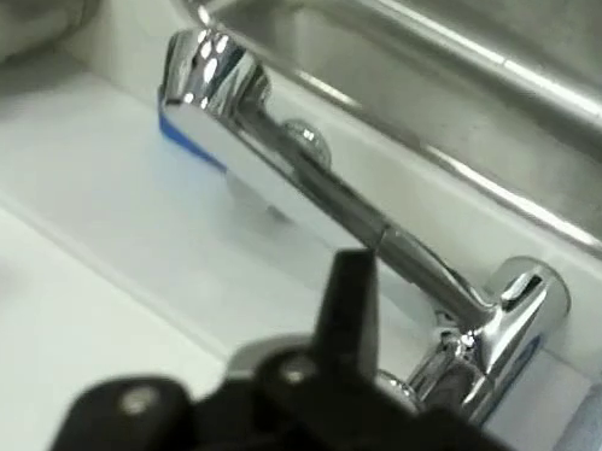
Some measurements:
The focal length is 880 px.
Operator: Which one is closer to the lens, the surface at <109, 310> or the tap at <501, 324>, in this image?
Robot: The tap at <501, 324>.
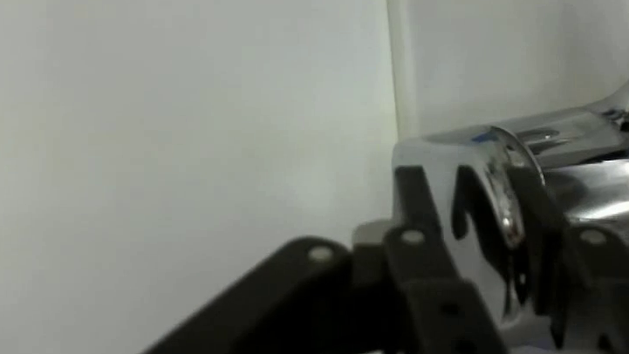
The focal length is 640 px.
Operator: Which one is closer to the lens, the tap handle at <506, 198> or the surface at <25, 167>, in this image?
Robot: The tap handle at <506, 198>.
